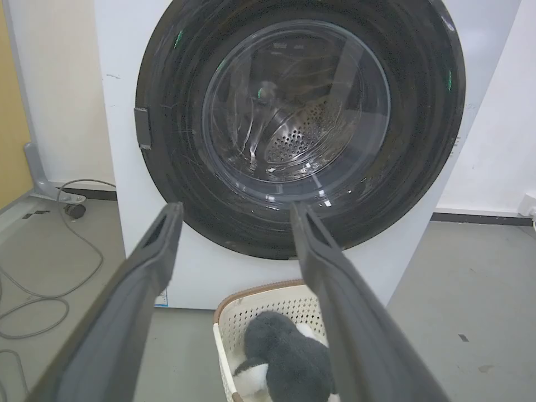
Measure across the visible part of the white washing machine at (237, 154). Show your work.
True size ~ 60.2 cm
Edges: (112, 154), (458, 154)
Size in the image = 458 - 112 = 346 px
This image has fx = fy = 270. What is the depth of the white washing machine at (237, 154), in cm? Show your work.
Depth = focal length * true size / size in the image = 270 * 60.2 / 346 = 47.0 cm
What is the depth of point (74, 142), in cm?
101.9
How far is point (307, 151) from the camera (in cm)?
51.3
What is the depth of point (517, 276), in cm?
88.1
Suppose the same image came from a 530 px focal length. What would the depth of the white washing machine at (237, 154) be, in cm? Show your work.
Depth = focal length * true size / size in the image = 530 * 60.2 / 346 = 92.2 cm
